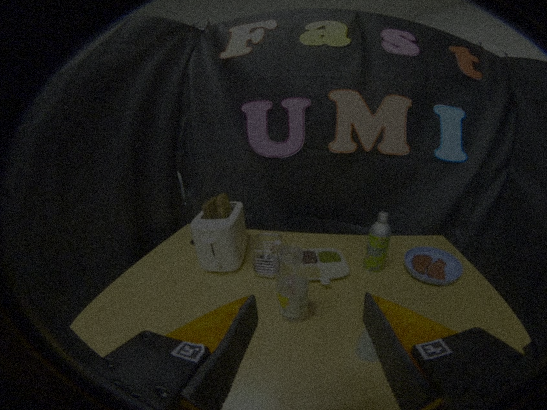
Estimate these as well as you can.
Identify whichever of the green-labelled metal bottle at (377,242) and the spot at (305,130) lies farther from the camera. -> The spot at (305,130).
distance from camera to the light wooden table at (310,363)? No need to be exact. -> 26 cm.
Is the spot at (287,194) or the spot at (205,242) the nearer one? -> The spot at (205,242).
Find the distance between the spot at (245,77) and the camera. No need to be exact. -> 83 cm.
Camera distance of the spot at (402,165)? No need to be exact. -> 75 cm.
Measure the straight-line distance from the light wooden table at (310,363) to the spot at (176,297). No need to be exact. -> 36 cm.
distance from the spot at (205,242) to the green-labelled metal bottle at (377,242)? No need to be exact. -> 44 cm.
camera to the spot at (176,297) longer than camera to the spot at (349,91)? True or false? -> False.
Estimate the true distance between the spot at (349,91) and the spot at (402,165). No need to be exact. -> 43 cm.
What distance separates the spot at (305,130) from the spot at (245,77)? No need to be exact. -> 45 cm.
